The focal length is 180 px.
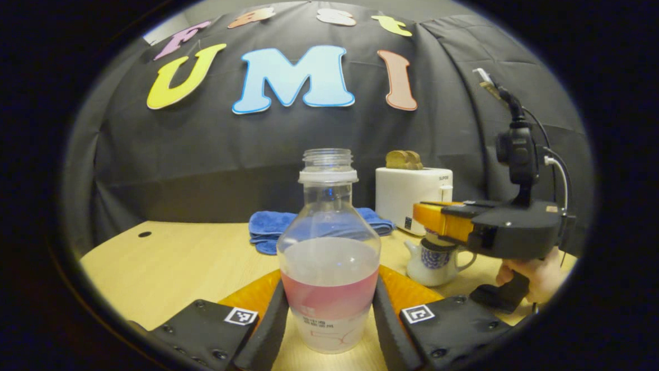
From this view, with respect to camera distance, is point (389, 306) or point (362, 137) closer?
point (389, 306)

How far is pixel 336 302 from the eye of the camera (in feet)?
0.26

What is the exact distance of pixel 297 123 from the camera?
1.621 ft

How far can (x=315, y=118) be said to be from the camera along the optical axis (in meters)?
0.50

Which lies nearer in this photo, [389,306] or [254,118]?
[389,306]

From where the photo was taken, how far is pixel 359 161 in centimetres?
53.8

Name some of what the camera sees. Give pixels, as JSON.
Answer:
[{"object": "uncapped clear water bottle", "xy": [329, 252]}, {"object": "wooden table", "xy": [179, 258]}]

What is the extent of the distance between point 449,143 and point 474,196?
0.28 meters

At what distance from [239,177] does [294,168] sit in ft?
0.58

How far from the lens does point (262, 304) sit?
0.07 meters

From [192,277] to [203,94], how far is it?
2.073 feet

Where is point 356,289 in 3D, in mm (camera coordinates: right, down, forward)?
(15, 65, 82)

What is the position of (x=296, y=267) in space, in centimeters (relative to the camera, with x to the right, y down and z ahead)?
(-1.7, 4.9, 8.4)

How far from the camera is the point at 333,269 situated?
81 millimetres

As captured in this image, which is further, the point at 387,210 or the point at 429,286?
the point at 387,210

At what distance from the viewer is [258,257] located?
1.110 ft

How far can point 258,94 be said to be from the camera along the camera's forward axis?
0.46 m

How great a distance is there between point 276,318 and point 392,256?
1.066 ft
